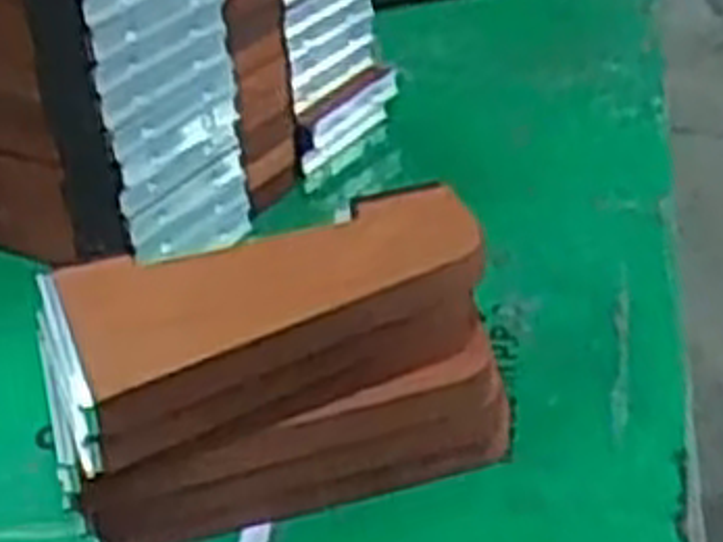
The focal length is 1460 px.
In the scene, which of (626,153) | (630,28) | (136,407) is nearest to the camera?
(136,407)

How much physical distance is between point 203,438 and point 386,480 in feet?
0.271

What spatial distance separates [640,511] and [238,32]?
0.950 feet

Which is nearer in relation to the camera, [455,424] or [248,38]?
[455,424]

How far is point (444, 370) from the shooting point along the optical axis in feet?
1.721

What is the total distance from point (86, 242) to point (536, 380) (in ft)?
0.681

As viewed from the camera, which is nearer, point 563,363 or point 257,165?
point 563,363

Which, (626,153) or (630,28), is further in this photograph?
(630,28)

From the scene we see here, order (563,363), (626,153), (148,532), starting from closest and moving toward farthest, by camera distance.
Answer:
1. (148,532)
2. (563,363)
3. (626,153)

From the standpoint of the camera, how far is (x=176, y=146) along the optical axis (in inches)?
25.36

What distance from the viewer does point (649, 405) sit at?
0.574 metres

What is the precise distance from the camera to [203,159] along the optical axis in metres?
0.664

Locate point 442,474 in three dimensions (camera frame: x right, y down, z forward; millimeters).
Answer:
(30, 75, 543)

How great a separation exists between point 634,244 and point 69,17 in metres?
0.276

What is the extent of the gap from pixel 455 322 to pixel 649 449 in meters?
0.096

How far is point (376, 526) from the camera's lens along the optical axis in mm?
531

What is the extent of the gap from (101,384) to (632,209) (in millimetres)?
341

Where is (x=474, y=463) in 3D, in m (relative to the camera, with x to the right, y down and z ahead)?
(0.042, 0.072, 0.544)

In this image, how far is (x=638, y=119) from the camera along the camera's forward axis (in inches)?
31.14

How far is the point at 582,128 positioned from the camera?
800mm

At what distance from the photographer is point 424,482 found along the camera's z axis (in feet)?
1.778

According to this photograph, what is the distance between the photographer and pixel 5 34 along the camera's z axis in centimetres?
62.4

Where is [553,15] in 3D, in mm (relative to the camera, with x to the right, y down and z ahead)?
(124, -165, 937)
